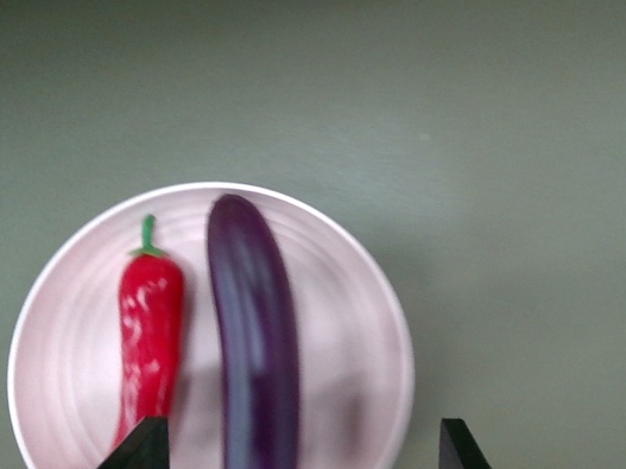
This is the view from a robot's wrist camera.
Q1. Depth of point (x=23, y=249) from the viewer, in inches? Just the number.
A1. 9.9

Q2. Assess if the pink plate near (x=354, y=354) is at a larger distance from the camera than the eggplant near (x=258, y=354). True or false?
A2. true

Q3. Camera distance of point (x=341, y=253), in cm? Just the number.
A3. 24.0

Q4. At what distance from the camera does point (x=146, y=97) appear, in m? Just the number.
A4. 0.258

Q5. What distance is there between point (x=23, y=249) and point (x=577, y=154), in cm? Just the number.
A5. 32.0

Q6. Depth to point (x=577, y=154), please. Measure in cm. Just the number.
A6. 26.9

